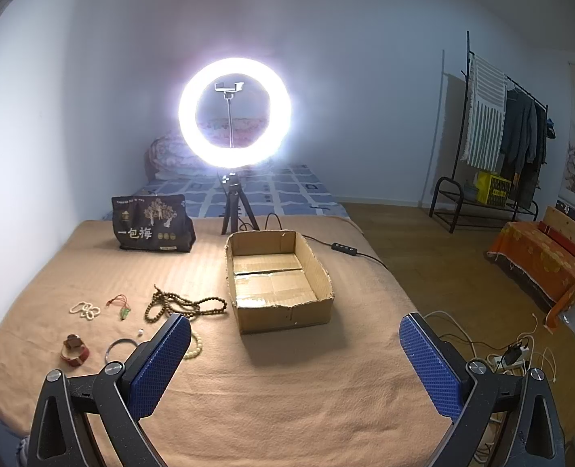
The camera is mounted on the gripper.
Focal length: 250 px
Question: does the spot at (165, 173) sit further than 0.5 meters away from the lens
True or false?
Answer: True.

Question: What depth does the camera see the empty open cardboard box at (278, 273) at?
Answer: 0.542 meters.

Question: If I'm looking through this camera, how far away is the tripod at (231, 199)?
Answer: 0.600 meters.

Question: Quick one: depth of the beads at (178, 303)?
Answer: 0.432 meters.

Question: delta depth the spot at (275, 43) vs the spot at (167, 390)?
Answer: 1.114 meters.

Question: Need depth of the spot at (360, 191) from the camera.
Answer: 1.989 meters.

